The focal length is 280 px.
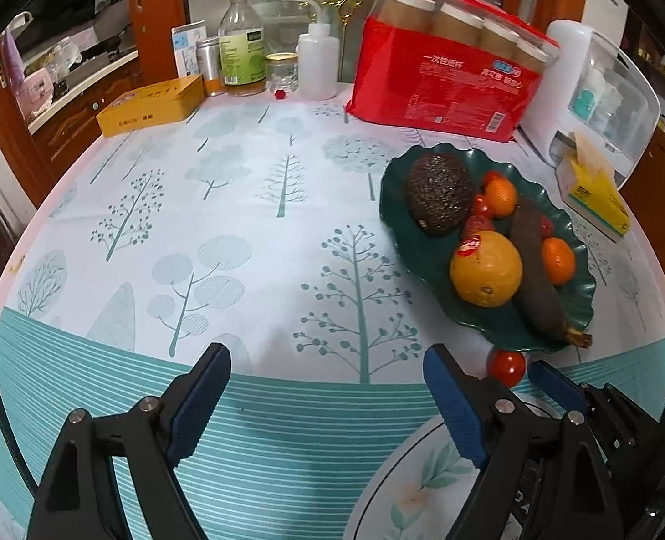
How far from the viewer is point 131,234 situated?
0.211m

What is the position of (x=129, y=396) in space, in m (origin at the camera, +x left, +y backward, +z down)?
(0.136, -0.137, 0.085)

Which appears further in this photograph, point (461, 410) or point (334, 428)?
point (334, 428)

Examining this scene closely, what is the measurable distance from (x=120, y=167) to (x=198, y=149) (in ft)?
0.384

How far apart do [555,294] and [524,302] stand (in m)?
0.030

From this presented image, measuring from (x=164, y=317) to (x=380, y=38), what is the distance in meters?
0.344

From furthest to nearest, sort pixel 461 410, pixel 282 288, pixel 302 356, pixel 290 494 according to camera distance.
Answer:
pixel 282 288, pixel 302 356, pixel 290 494, pixel 461 410

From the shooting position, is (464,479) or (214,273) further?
(214,273)

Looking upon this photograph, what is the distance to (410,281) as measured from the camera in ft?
0.674

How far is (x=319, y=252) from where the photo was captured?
0.700ft

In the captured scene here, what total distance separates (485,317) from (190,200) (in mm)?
272

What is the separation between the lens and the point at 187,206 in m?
0.234

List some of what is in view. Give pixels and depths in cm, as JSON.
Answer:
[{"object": "dark green wavy plate", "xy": [394, 201], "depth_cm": 21.9}, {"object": "loose red tomato", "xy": [506, 368], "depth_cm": 14.8}, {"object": "yellow tin", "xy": [152, 106], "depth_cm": 30.8}]

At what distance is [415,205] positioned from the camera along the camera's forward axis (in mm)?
207

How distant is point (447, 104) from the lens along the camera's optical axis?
305 mm

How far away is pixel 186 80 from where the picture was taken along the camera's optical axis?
1.106 feet

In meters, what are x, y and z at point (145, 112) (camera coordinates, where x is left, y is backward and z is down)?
(0.288, -0.313, -0.247)

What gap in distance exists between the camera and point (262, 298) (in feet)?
0.618
